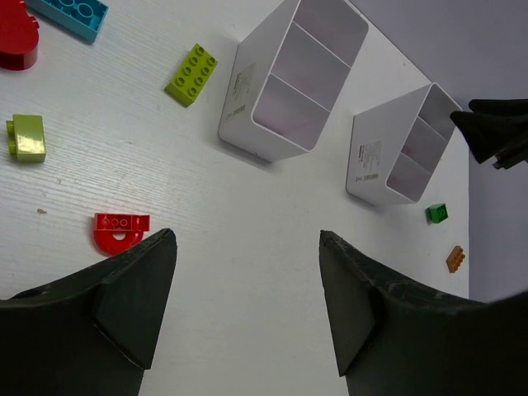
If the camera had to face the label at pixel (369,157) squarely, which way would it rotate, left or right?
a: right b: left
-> a
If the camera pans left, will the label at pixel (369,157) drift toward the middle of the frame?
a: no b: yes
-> a
